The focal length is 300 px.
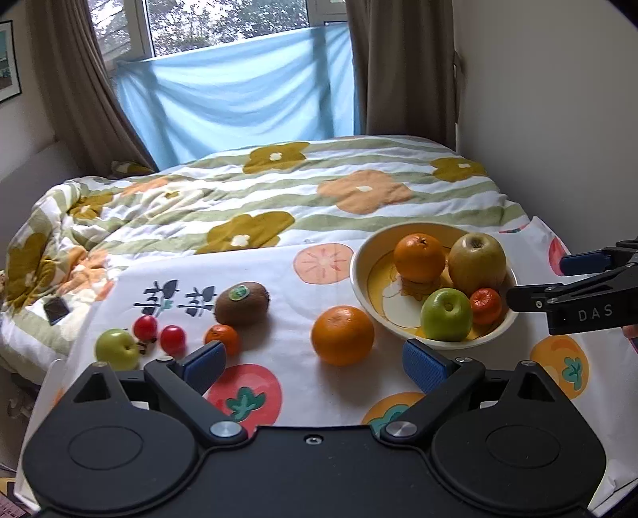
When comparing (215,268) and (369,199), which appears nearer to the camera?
(215,268)

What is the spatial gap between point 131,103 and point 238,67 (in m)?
0.65

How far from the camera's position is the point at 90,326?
0.33 metres

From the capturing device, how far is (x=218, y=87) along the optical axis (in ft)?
4.18

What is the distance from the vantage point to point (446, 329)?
0.797 ft

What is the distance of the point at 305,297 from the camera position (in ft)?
1.13

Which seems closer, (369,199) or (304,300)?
(304,300)

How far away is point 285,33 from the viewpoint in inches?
43.91

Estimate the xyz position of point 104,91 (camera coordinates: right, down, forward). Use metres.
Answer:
(-1.122, -0.994, 1.055)

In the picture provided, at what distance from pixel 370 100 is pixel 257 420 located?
4.755 feet

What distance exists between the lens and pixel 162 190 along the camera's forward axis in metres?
1.03

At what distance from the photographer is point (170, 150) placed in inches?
57.74

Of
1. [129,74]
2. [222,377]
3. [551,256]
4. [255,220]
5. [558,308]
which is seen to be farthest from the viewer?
[129,74]

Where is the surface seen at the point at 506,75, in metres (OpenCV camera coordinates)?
(0.728, -0.760, 0.746)

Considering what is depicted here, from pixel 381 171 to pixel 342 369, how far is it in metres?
0.86

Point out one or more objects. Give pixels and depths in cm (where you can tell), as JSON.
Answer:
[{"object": "large yellow apple", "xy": [477, 263], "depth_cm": 28.1}, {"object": "flowered quilt", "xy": [279, 199], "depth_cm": 86.7}, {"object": "phone", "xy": [57, 310]}, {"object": "small green apple", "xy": [117, 349], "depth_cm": 26.0}, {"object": "cloth", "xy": [303, 399], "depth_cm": 25.4}, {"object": "kiwi", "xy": [241, 303], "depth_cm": 30.5}]

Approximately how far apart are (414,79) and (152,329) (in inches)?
58.96

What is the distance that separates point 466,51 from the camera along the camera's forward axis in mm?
917
